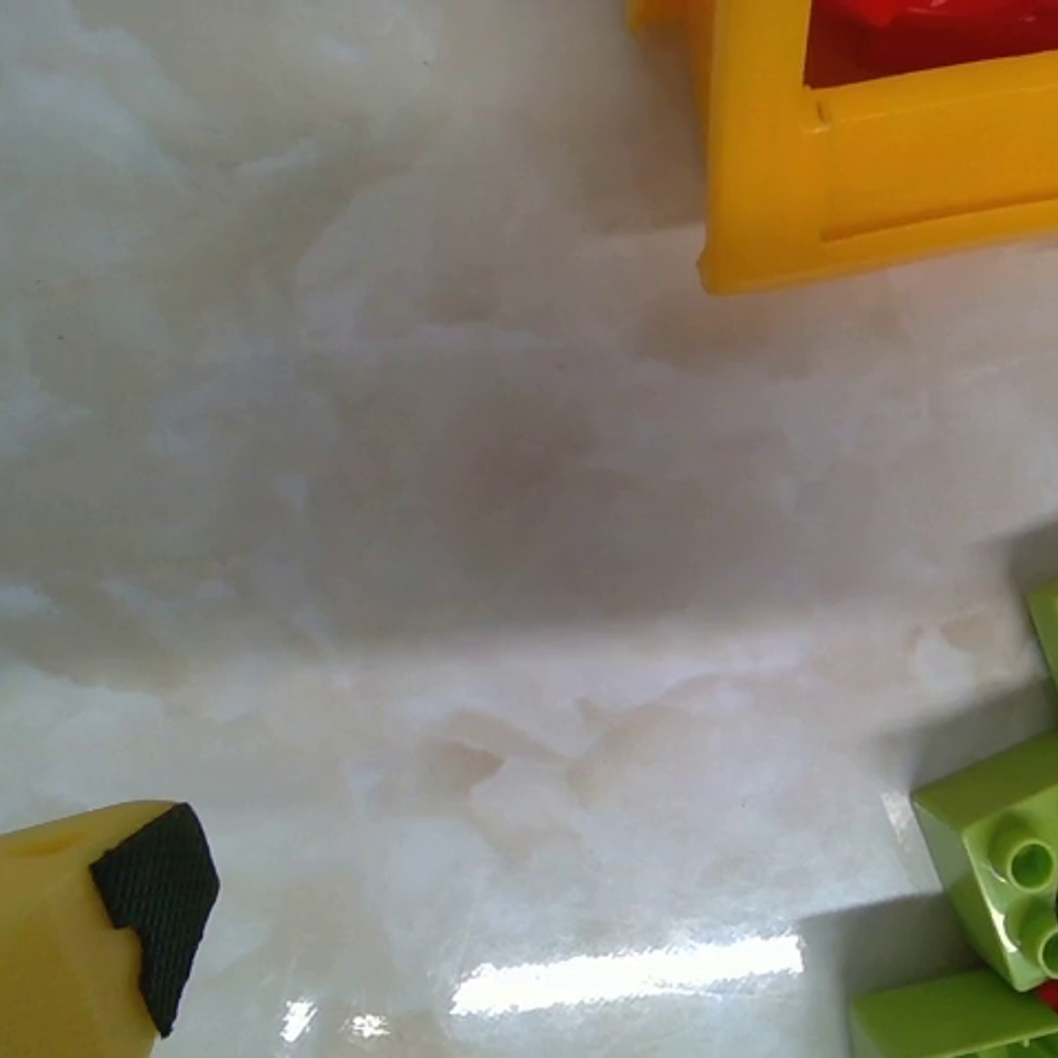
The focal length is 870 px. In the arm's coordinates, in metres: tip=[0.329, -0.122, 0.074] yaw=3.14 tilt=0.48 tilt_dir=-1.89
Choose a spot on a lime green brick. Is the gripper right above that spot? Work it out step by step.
Lime green brick: at (964, 1015)
Going straight down, the gripper lands at: (575, 727)
Gap right in the picture ≈ 0.066 m
Gap up in the picture ≈ -0.049 m
Picture right, in the arm's axes = (cos(yaw), sin(yaw)) = (cos(3.14), sin(3.14)) = (-1.000, 0.002)
Picture up, in the arm's axes = (-sin(yaw), cos(yaw)) = (-0.002, -1.000)
Move = gap right · picture right + gap up · picture up = 0.066 · (-1.000, 0.002) + (-0.049) · (-0.002, -1.000) = (-0.066, 0.049) m
New position = tip + move = (0.329, -0.122) + (-0.066, 0.049) = (0.263, -0.073) m
Length of the move = √((-0.066)² + 0.049²) = 0.082 m
Lined up (within 0.02 m)? 0.082 ≥ 0.02, so no
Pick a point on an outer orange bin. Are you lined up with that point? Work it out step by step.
Outer orange bin: at (832, 181)
Going straight down, the gripper lands at: (575, 727)
Gap right in the picture ≈ 0.031 m
Gap up in the picture ≈ 0.083 m
Picture right, in the arm's axes = (cos(yaw), sin(yaw)) = (cos(3.14), sin(3.14)) = (-1.000, 0.002)
Picture up, in the arm's axes = (-sin(yaw), cos(yaw)) = (-0.002, -1.000)
Move = gap right · picture right + gap up · picture up = 0.031 · (-1.000, 0.002) + 0.083 · (-0.002, -1.000) = (-0.031, -0.083) m
New position = tip + move = (0.329, -0.122) + (-0.031, -0.083) = (0.298, -0.205) m
Length of the move = √((-0.031)² + (-0.083)²) = 0.089 m
Lined up (within 0.02 m)? 0.089 ≥ 0.02, so no
